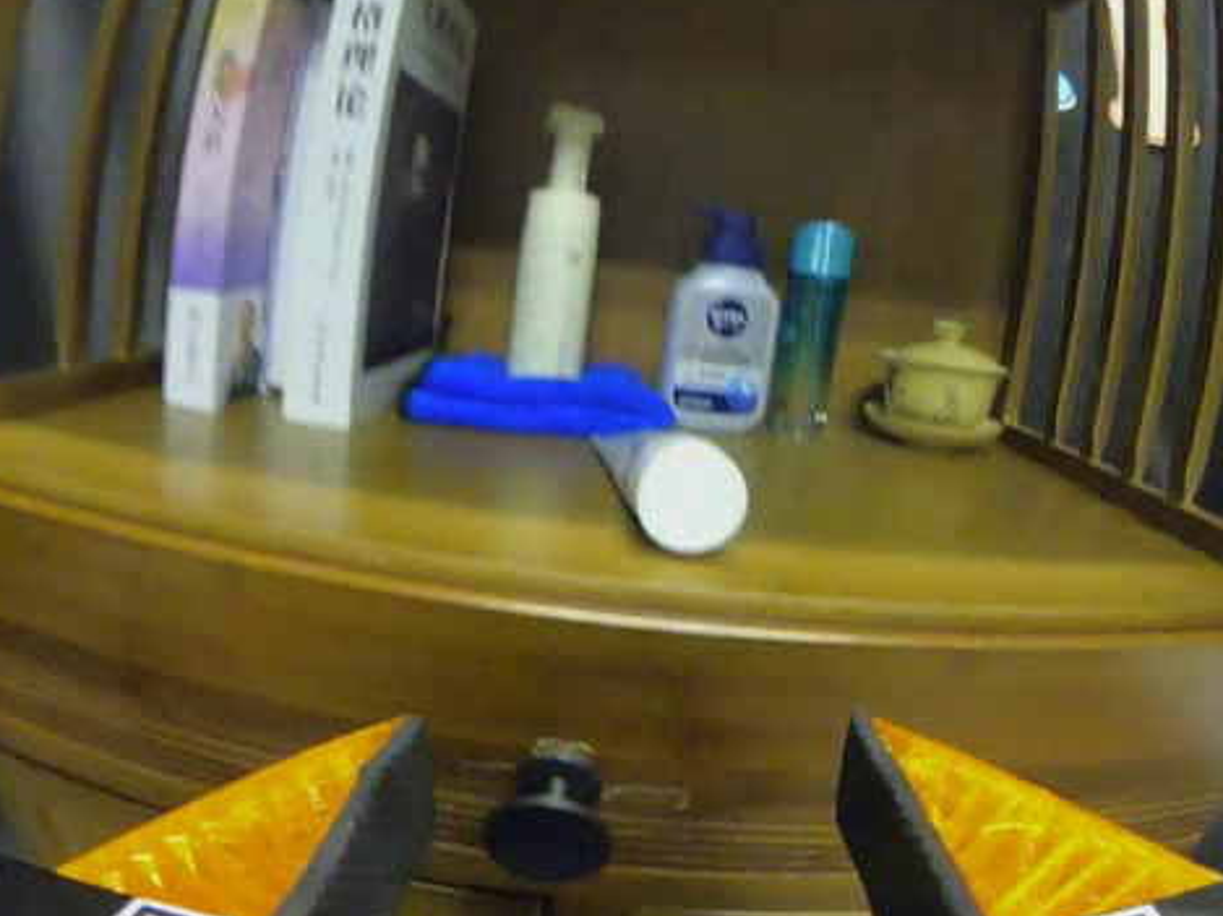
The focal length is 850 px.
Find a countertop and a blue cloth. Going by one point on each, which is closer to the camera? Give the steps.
Countertop: at (953, 536), depth ≈ 31.9 cm
Blue cloth: at (535, 400), depth ≈ 41.9 cm
Compare the depths: 31.9 < 41.9
Closer to the camera: countertop
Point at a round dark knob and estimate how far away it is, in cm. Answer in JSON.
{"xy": [548, 823], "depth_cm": 20.4}
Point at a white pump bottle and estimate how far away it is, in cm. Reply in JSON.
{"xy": [556, 246], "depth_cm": 46.8}
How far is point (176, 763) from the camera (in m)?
0.23
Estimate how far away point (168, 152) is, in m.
0.38
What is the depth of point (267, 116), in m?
0.36
